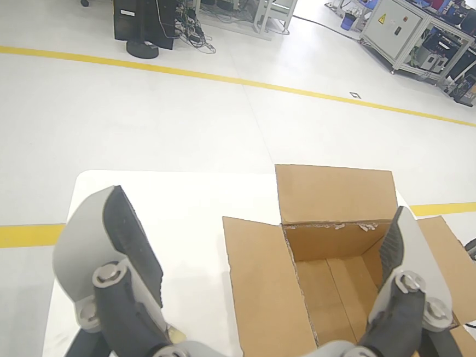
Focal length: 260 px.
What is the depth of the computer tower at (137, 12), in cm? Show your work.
Actual size ≈ 47.0 cm
Edge pixels: (114, 11), (175, 16)
Apparent size = √((175 - 114)² + (16 - 11)²) = 61 px
Depth = focal length × actual size / apparent size = 260 × 47.0 / 61 = 200.3 cm
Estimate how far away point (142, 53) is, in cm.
208.3
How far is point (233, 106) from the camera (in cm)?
206.1
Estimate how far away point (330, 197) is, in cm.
52.7
